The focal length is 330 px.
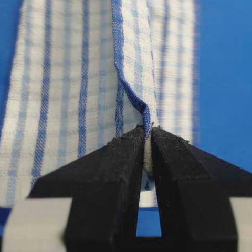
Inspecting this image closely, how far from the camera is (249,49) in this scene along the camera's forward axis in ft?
0.953

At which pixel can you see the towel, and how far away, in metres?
(79,94), 0.237 metres

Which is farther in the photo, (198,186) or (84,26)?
(84,26)

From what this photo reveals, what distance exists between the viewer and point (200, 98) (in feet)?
0.871

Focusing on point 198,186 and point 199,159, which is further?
point 199,159

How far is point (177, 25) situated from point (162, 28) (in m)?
0.015

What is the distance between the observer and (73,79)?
0.790 ft

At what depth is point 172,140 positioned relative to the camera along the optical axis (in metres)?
0.126

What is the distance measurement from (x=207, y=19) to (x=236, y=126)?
97 mm

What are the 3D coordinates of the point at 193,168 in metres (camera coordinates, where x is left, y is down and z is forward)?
(-0.018, 0.011, 0.089)

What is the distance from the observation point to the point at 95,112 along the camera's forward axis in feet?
0.760

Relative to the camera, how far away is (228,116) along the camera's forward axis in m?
0.267

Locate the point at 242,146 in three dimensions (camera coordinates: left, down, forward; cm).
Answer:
(-9.2, 1.6, 26.2)

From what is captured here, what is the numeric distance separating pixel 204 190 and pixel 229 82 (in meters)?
0.219

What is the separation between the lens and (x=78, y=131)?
0.751ft

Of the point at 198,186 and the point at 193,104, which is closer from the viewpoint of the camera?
the point at 198,186

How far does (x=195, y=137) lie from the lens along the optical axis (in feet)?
0.835

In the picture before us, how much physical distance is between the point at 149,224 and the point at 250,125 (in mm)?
116
